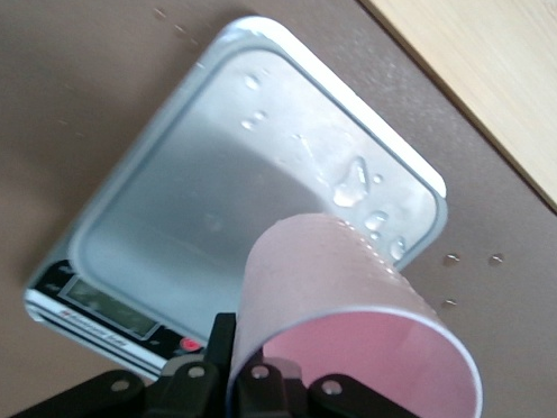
- sensor-to-point at <198, 335> distance (cm): 23.8
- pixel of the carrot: carrot not visible
- scale plate position in the image: <185, 199>
- the point at <535, 344> depth value (cm): 32.5
